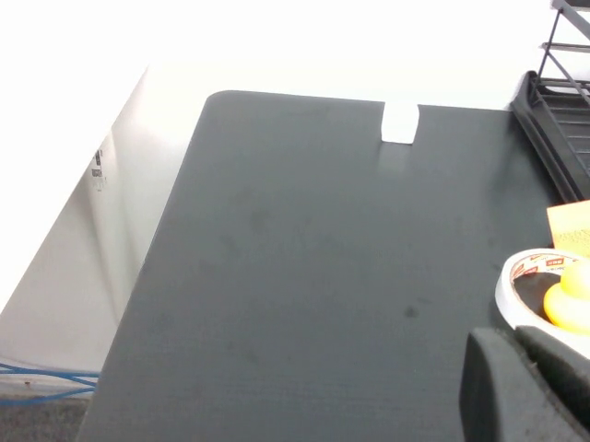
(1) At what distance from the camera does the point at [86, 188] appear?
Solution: 819 millimeters.
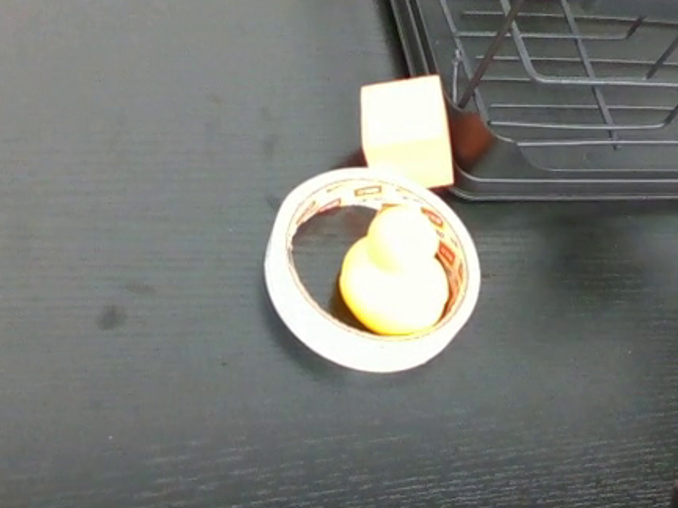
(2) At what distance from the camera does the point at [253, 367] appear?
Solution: 388 millimeters.
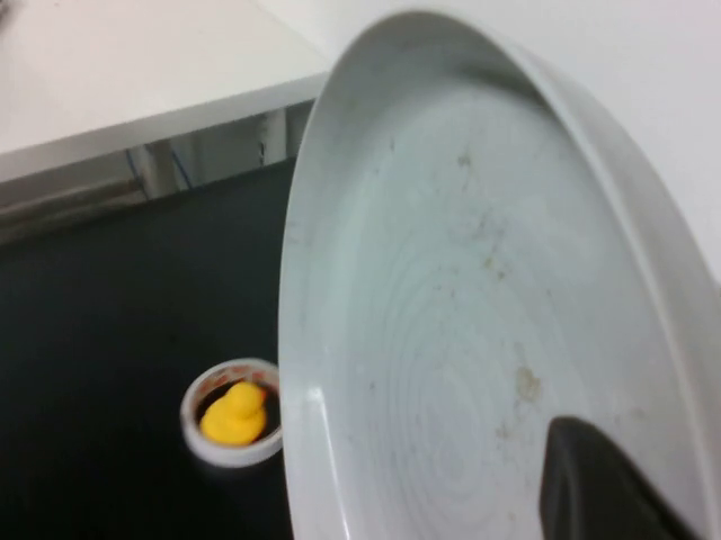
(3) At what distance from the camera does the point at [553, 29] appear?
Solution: 577 millimeters.
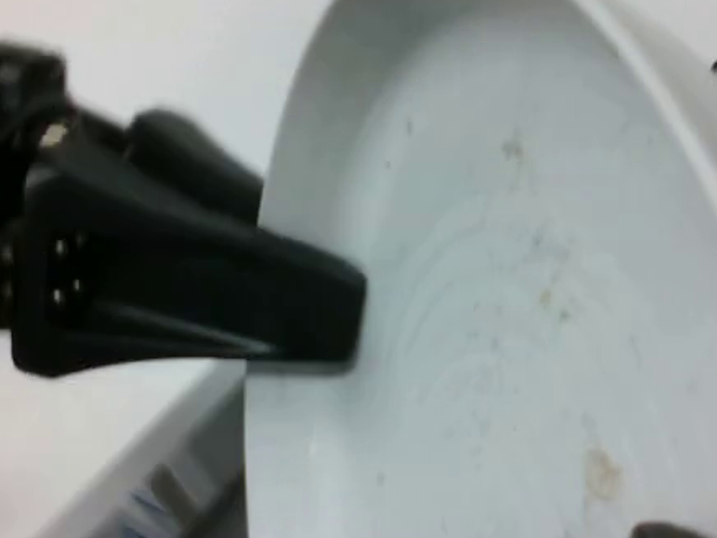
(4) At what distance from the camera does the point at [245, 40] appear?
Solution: 925 millimeters.
